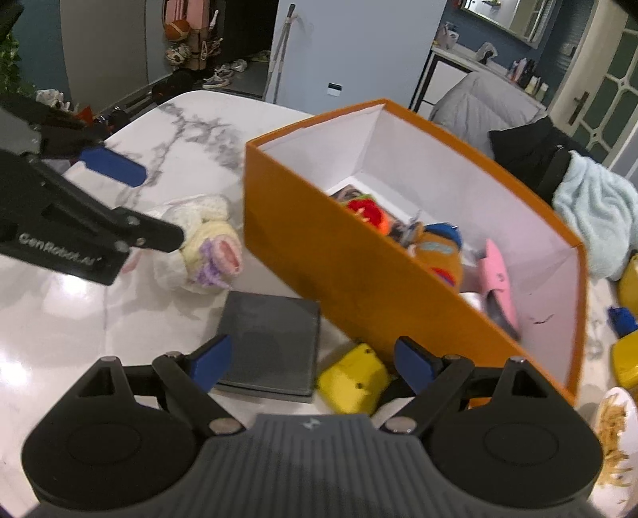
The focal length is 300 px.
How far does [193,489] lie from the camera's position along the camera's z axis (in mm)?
36

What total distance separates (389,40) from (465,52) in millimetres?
709

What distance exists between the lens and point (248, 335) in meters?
0.20

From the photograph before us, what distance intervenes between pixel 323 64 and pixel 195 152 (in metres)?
1.55

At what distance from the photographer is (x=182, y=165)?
0.35 metres

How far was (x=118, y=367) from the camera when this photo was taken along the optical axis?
0.07 metres

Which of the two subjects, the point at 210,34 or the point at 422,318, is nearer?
the point at 422,318

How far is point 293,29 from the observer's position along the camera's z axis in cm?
132.4

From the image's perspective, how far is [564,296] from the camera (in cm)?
22.0

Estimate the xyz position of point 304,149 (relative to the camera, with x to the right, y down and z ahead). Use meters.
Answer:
(-0.010, -0.108, 0.257)

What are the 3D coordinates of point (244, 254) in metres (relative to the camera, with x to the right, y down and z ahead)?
(-0.069, -0.014, 0.284)

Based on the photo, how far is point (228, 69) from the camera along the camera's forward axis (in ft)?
7.56

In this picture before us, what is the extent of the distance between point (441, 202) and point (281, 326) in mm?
257

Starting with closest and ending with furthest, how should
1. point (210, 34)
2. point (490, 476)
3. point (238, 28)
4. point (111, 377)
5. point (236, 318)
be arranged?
point (490, 476) → point (111, 377) → point (236, 318) → point (210, 34) → point (238, 28)

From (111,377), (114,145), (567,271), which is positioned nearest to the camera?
(111,377)

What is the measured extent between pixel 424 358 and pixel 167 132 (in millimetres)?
467

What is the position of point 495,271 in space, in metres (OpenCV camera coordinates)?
(0.182, 0.002, 0.264)

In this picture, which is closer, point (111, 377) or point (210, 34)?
point (111, 377)

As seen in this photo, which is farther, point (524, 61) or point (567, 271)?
point (524, 61)

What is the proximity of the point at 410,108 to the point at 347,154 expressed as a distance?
5.312 feet

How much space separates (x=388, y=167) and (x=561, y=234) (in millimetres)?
233

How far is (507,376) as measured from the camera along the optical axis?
0.231ft

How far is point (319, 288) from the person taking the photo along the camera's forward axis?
0.773 ft
